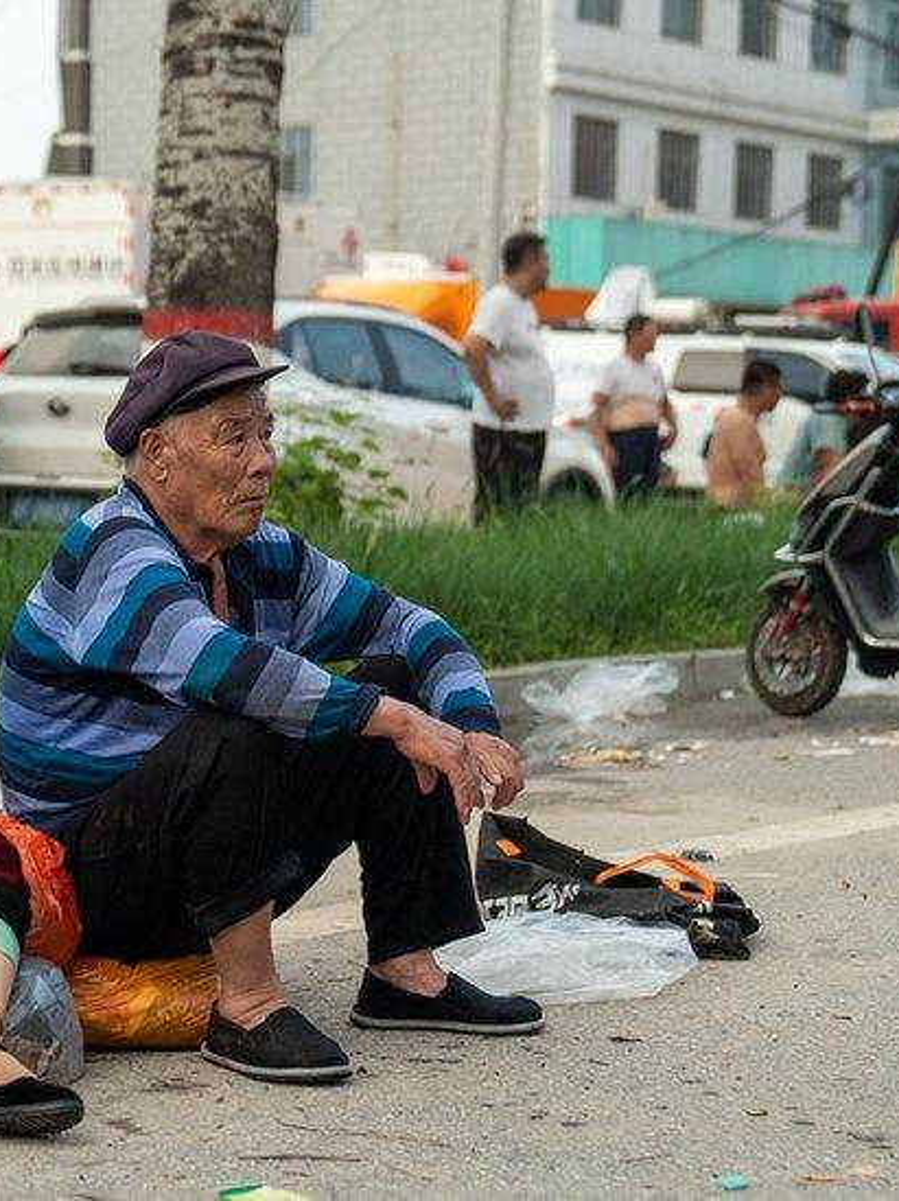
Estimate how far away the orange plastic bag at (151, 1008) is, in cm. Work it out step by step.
Edge pixels: (72, 1002), (216, 999)
Physical size ≈ 25.6 cm
Size in the image = √((216 − 72)² + (1002 − 999)²) = 144 px
Focal length ≈ 2840 px
Depth = focal length × physical size ÷ size in the image = 2840 × 25.6 ÷ 144 = 504.9 cm
